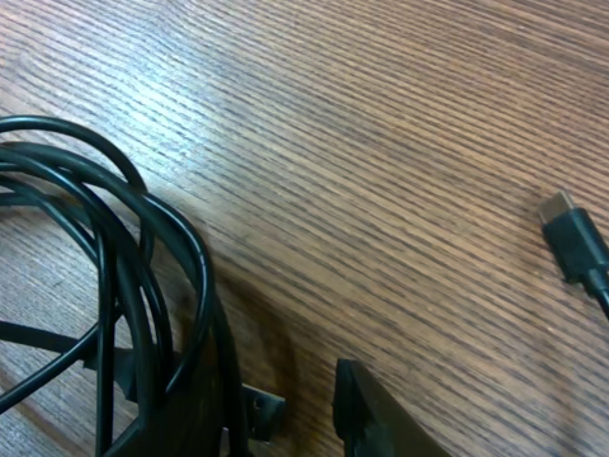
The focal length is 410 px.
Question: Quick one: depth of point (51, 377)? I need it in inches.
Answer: That's 4.3 in.

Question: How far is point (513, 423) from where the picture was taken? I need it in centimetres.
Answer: I'd estimate 10.2 cm.

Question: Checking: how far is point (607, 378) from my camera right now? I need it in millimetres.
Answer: Roughly 103 mm from the viewpoint.

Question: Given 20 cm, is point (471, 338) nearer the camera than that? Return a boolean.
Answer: True

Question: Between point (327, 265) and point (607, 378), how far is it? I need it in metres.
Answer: Best guess: 0.073 m.

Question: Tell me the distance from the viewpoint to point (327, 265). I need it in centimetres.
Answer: Estimated at 11.4 cm.

